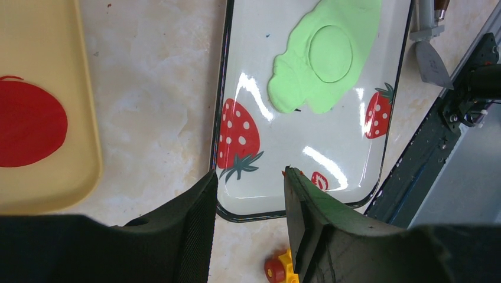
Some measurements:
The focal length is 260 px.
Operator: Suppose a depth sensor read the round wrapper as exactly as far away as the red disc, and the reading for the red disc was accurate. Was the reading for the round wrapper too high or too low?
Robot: Too low
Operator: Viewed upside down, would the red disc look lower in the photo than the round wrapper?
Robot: No
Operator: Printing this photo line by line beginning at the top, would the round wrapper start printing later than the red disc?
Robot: No
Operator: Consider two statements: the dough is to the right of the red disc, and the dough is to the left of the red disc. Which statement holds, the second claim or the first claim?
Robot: The first claim
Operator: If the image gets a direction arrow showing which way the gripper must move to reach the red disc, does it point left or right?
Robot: Left
